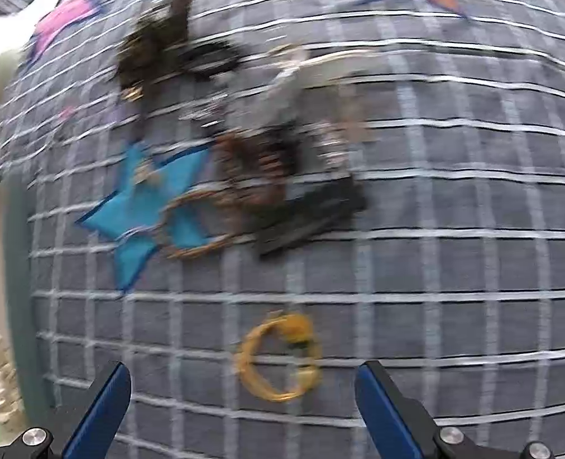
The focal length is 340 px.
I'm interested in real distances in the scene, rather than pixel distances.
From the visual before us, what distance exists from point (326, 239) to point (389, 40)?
6.78 inches

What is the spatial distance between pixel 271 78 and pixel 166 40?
0.340ft

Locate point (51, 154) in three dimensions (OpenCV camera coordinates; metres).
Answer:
(-0.238, -0.088, 0.297)

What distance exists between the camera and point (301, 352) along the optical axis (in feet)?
0.66

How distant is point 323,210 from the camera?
21.1 centimetres

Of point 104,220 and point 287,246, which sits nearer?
point 287,246

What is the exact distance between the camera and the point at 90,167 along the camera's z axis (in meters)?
0.28

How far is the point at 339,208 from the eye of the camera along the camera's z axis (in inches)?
8.14

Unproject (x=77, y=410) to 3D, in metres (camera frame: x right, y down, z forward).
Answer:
(-0.054, 0.047, 0.070)

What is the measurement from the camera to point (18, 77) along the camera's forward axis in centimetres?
36.9

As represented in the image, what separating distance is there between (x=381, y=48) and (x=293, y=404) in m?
0.27

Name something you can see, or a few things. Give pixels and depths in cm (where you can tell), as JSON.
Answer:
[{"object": "woven brown ring", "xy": [195, 225]}, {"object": "grey blanket", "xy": [446, 287], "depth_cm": 19.1}, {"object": "yellow bracelet", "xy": [279, 357]}]

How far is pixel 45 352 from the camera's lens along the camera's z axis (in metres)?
0.24

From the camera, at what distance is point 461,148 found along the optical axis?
0.21 meters

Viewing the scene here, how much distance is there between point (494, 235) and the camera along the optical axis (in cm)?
19.1

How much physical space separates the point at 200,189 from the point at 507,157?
221mm

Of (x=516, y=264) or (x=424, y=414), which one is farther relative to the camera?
(x=516, y=264)

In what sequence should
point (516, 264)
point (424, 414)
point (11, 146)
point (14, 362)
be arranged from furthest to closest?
point (11, 146) > point (14, 362) > point (516, 264) > point (424, 414)
